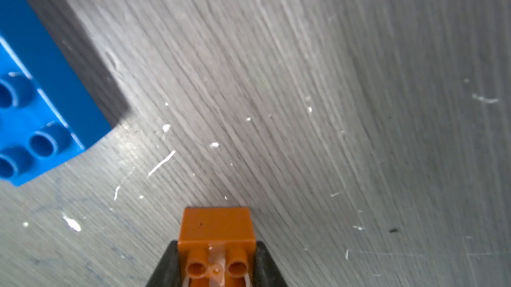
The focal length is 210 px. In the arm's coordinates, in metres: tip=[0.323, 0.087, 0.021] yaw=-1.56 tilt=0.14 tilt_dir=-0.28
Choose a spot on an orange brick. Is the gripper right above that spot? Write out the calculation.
Orange brick: at (216, 223)
Where the gripper would land: (226, 250)
Error right in the picture ≈ -0.005 m
Error up in the picture ≈ 0.016 m
Picture right, in the arm's axes = (cos(yaw), sin(yaw)) = (cos(-1.56), sin(-1.56)) = (0.011, -1.000)
Picture up, in the arm's axes = (-sin(yaw), cos(yaw)) = (1.000, 0.011)
Move = error right × picture right + error up × picture up = -0.005 × (0.011, -1.000) + 0.016 × (1.000, 0.011) = (0.016, 0.005) m
Goal = tip + move = (0.323, 0.087) + (0.016, 0.005) = (0.339, 0.092) m
Distance to move = √(0.016² + 0.005²) = 0.017 m
Lined up (within 0.02 m)? 0.017 < 0.02, so yes
